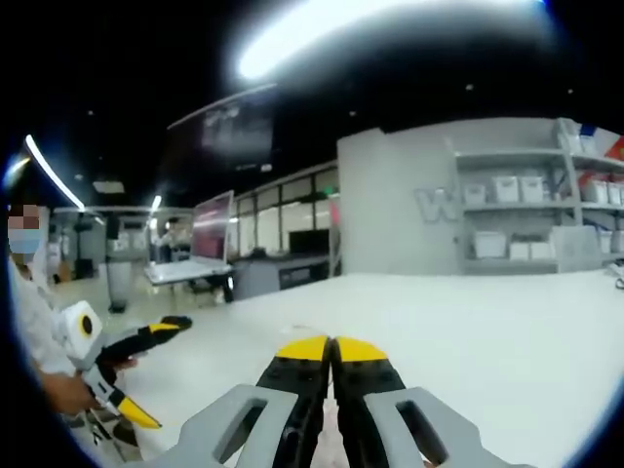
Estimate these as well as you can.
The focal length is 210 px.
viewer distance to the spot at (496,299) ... 19.0 inches.
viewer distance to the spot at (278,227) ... 181.5 inches.
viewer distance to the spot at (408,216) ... 102.1 inches.
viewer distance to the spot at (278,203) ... 181.8 inches.
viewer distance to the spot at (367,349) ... 3.6 inches.
